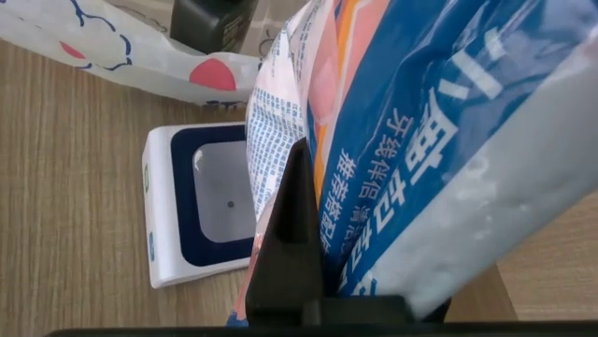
Is it the spot at [209, 75] or the spot at [189, 101] that's closer to the camera? Answer in a sentence. The spot at [209, 75] is in front.
Is it the spot at [187, 283] or the spot at [556, 294] that's closer to the camera? Answer in a sentence. The spot at [187, 283] is in front.
Is it the spot at [376, 73] or the spot at [277, 79] that's closer to the camera? Answer in a sentence. The spot at [376, 73] is in front.
Compute the norm of the vector from the spot at [209, 75] to the spot at [376, 73]. Answer in a sentence. They're about 0.162 m apart.
Using depth, how far is the spot at [189, 101] from the spot at [556, 294]? Tell me briefly. Best guess: 0.355 m.
